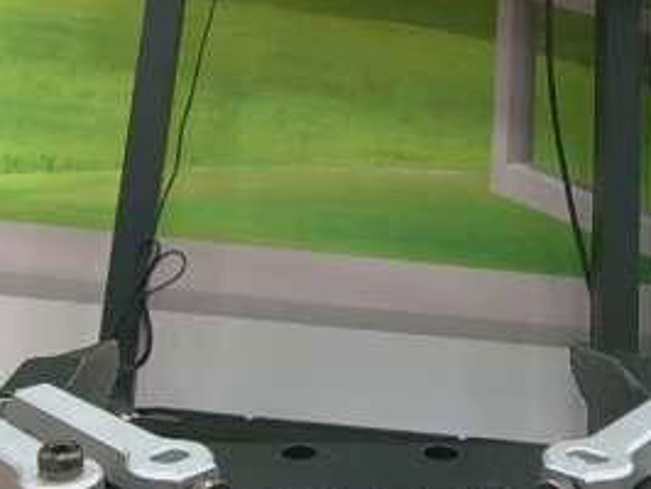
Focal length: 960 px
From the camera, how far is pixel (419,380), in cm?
around 114.3 cm
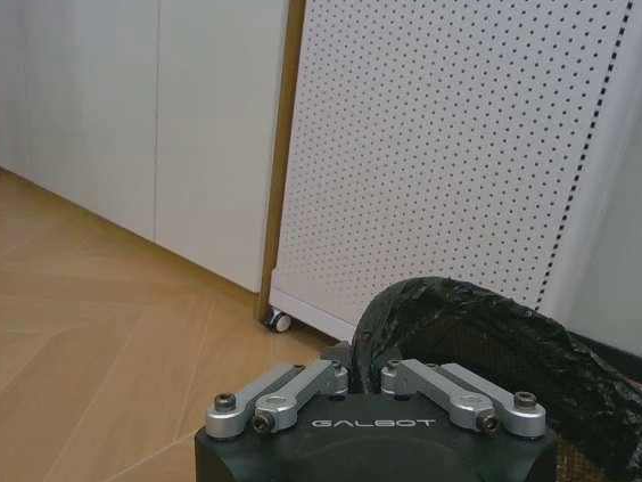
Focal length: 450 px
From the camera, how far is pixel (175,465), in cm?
around 61.6 cm
